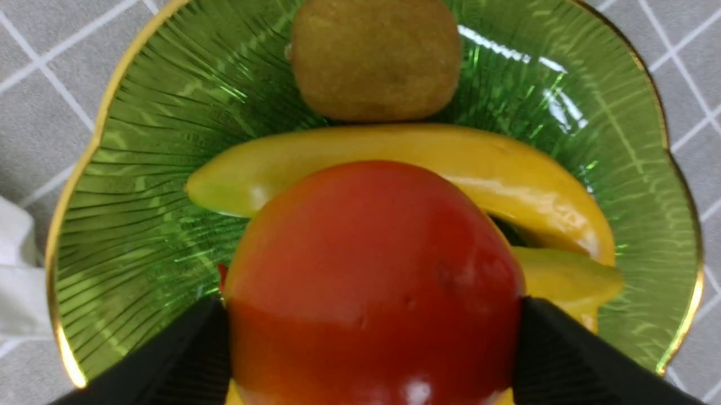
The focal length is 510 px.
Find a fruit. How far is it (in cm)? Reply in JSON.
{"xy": [374, 281], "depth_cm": 9.5}
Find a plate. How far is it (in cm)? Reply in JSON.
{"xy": [141, 224], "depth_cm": 19.3}
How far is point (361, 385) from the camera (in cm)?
9.1
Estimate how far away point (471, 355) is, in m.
0.097
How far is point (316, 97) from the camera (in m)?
0.197
